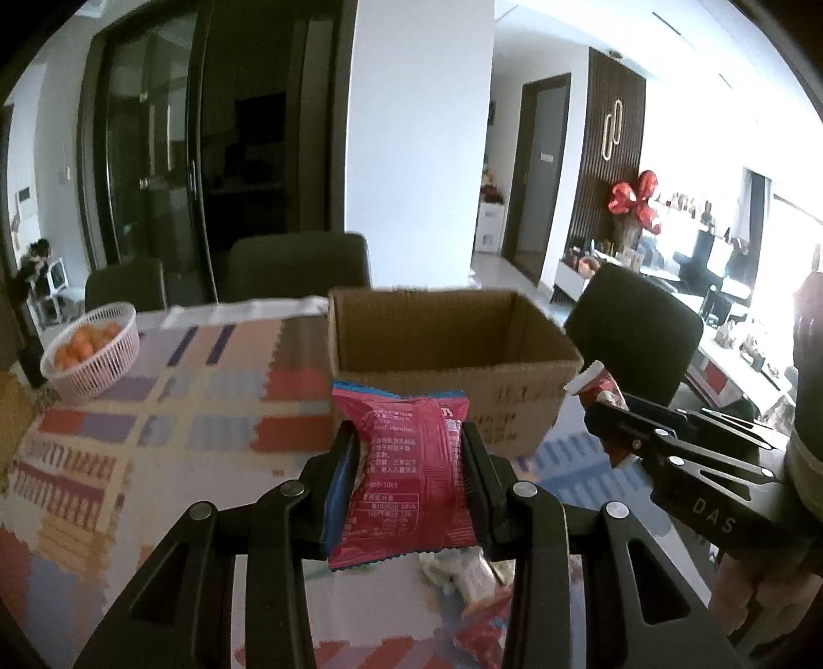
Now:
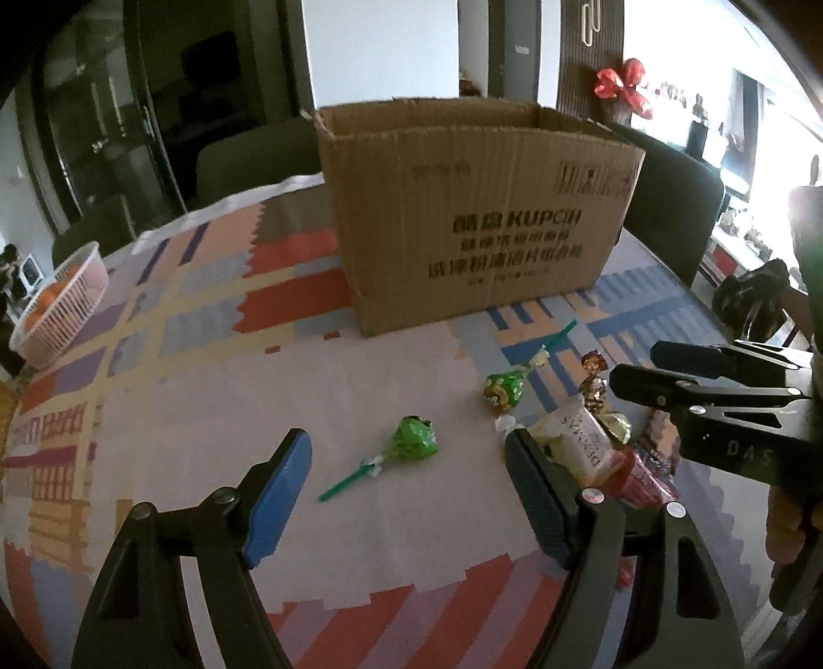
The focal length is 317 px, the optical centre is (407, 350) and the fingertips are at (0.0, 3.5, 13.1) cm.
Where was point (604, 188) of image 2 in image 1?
[538, 396]
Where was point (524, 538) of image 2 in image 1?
[424, 629]
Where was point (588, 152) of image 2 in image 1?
[522, 377]
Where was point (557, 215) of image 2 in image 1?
[494, 418]
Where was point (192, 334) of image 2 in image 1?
[215, 438]
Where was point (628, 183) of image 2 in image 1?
[563, 389]
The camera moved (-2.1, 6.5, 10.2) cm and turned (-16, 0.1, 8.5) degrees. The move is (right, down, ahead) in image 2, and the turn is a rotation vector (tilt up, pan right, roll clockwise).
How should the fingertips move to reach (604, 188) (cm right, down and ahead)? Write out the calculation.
Match in image 1: (538, 396)
Lens distortion: too large to triangulate
Estimated depth ≈ 17.5 cm
Right of the camera ≈ 14.3 cm
Down from the camera ≈ -11.8 cm
Offset = (right, down, depth) - fingertips = (14.3, -11.8, 17.5) - (0.0, 3.5, 13.1) = (14.3, -15.3, 4.4) cm
Would closing now pinch that exact spot? no
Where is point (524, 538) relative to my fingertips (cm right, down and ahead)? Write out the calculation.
Match in image 1: (424, 629)
Lens distortion: noticeable, but triangulation still works here
With the camera's turn undone = (424, 629) rotated by (16, -0.1, -8.5) degrees = (449, 496)
Disparity in x = 449 - 524 = -75 px
Pixels from centre = 449 - 407 = 42 px
Depth = (focal length · move right - pixels from centre · move ahead) / disparity = (317 · (-2.1) - 42 · 10.2) / (-75) = (-665.7 - 428.4) / (-75) = -1094.1 / (-75) = 14.6 cm
Right of the camera ≈ 6.5 cm
Down from the camera ≈ 10.6 cm
Offset = (right, down, depth) - fingertips = (6.5, 10.6, 14.6) - (0.0, 3.5, 13.1) = (6.5, 7.1, 1.5) cm
Would closing now pinch that exact spot? no
